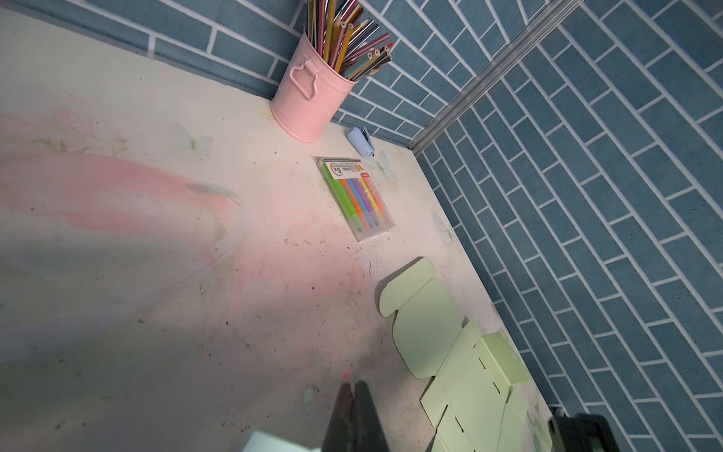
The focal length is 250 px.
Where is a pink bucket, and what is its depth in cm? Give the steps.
Pixel: (312, 91)
Opposite edges: (282, 128), (326, 63)
Size in the image = sqrt((326 - 282)^2 + (128 - 63)^2) = 78 px
Physical size ≈ 11.5 cm
Depth = focal length * physical size / size in the image = 250 * 11.5 / 78 = 36.9 cm
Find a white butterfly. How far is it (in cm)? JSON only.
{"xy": [192, 143], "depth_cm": 29.6}
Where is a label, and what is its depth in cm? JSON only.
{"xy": [347, 168], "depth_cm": 44.2}
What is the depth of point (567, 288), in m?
0.58
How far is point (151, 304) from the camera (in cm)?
20.6
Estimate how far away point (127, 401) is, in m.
0.17
